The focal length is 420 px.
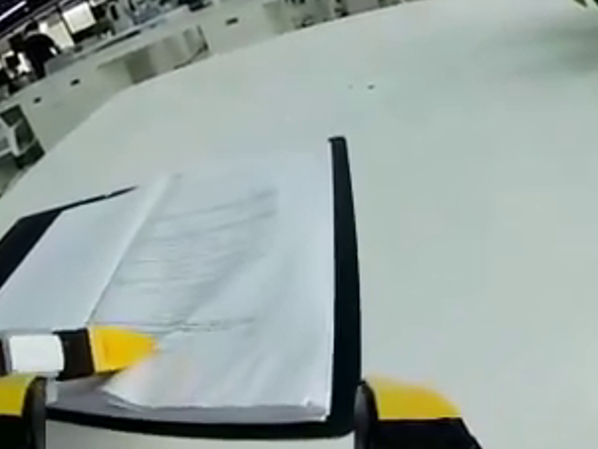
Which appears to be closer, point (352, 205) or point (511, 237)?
point (511, 237)

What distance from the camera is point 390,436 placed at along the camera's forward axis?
11.9 cm

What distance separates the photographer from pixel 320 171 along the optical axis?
383 mm

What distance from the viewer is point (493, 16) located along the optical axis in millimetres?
685

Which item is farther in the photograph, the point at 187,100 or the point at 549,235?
the point at 187,100

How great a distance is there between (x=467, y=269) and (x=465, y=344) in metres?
0.057

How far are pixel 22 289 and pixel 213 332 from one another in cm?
26.1

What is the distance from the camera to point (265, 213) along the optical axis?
0.339m

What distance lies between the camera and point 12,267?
0.415 meters

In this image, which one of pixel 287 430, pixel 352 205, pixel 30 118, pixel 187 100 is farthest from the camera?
pixel 30 118

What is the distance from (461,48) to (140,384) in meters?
0.616

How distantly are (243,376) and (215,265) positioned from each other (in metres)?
0.108

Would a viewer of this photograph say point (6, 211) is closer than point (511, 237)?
No

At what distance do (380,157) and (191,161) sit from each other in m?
0.245

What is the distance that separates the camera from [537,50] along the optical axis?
498mm

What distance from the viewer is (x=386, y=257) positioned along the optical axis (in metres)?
0.283

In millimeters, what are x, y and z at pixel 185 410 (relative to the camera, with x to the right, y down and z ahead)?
(-56, 101, 204)

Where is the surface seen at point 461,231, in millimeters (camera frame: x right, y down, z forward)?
(116, 6, 280)

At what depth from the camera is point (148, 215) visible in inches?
15.75

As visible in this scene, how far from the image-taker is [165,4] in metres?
5.090

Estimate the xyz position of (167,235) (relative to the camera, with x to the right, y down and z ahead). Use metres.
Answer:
(-0.115, 0.010, 0.357)

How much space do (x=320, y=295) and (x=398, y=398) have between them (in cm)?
11.7

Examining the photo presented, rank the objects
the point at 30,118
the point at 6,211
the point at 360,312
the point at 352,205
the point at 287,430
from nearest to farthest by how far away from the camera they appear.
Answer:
1. the point at 287,430
2. the point at 360,312
3. the point at 352,205
4. the point at 6,211
5. the point at 30,118
